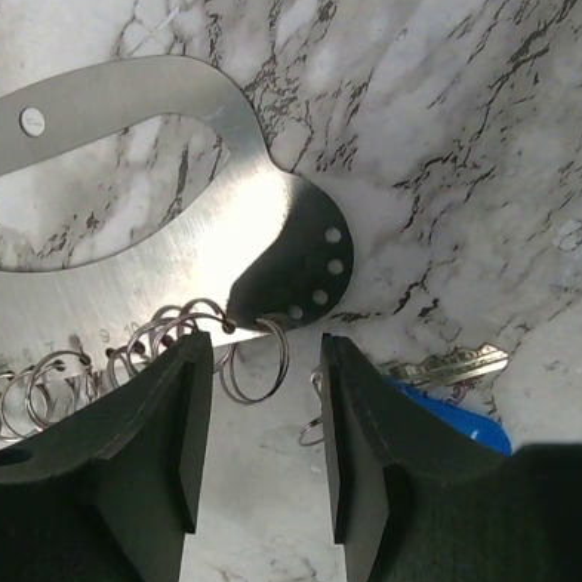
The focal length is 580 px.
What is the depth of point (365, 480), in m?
0.077
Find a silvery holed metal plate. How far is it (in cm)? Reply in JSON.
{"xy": [262, 246], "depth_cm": 15.7}
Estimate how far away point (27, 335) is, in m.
0.186
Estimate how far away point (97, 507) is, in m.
0.063
